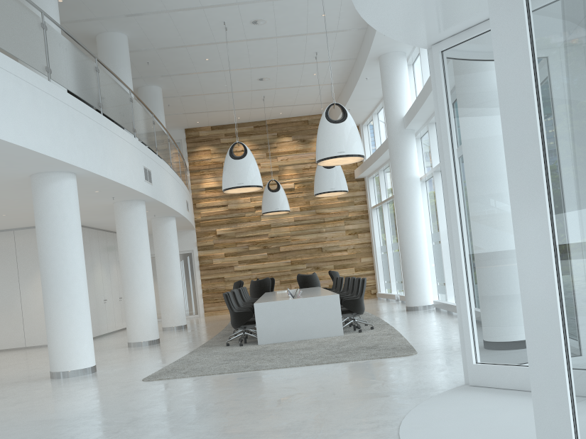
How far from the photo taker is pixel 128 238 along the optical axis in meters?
13.4

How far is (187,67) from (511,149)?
47.9 feet

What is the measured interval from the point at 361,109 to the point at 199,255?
24.8ft

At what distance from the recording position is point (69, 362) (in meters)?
9.36

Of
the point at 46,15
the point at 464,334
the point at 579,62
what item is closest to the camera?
the point at 579,62

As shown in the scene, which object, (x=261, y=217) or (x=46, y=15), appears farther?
(x=261, y=217)

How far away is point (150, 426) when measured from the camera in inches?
212

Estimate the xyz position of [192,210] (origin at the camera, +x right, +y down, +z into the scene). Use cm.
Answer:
(-337, -27, 2123)

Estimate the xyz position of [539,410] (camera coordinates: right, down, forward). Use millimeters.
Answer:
(1080, 839, 2683)

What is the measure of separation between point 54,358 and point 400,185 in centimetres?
874

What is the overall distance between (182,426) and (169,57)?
11945mm

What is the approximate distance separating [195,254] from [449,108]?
57.2 ft

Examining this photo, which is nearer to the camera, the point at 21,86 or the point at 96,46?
the point at 21,86

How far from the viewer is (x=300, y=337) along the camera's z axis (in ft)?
35.7

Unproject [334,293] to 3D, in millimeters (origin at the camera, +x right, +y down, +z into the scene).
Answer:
(746, 1349, 11309)

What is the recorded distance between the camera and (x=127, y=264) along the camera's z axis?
13330mm

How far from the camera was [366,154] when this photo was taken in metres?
22.2

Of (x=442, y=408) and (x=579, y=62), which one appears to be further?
(x=442, y=408)

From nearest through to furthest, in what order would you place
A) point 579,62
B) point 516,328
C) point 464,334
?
point 579,62
point 516,328
point 464,334

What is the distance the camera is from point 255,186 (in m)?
13.4

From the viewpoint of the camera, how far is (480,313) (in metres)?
5.51

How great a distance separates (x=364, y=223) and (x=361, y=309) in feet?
36.9

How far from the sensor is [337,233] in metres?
22.3
